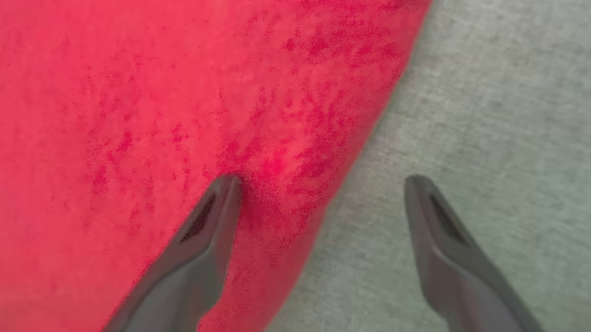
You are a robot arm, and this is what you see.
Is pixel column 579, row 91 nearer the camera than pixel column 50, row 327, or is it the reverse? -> Pixel column 579, row 91.
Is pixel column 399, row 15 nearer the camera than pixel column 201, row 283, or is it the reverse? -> Pixel column 201, row 283.
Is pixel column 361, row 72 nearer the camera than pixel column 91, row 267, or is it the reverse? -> Pixel column 361, row 72.
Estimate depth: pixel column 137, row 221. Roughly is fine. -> About 134 millimeters.
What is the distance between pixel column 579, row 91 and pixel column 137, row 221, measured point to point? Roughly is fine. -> About 135 millimeters.
